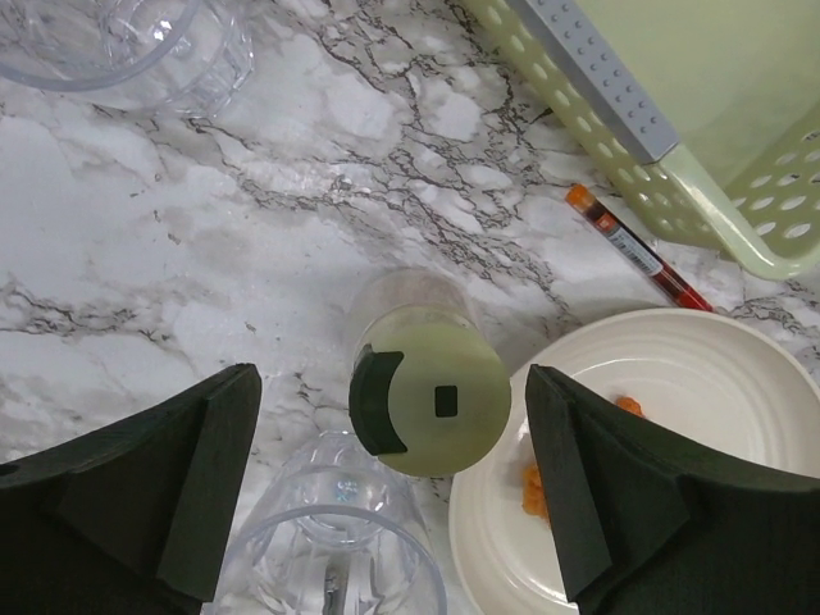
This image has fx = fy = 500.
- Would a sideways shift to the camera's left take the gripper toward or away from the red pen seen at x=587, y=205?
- Away from.
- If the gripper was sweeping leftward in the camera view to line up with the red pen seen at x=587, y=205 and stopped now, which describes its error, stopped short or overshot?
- Overshot.
